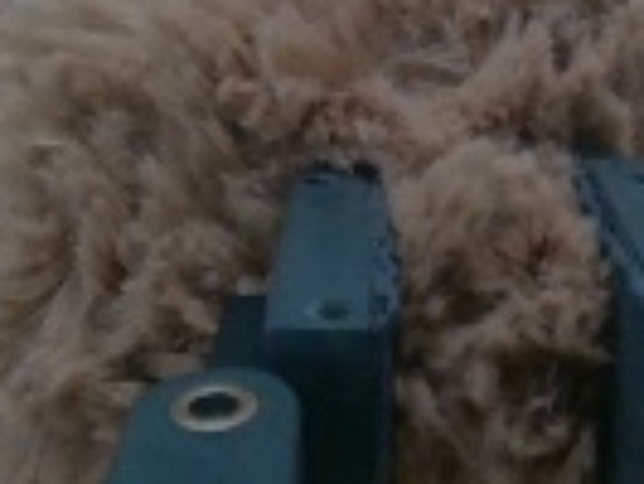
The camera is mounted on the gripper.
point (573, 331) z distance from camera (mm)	87
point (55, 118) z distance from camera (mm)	101
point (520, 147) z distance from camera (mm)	98
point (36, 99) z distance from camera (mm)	101
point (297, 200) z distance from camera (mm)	92
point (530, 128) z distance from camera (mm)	101
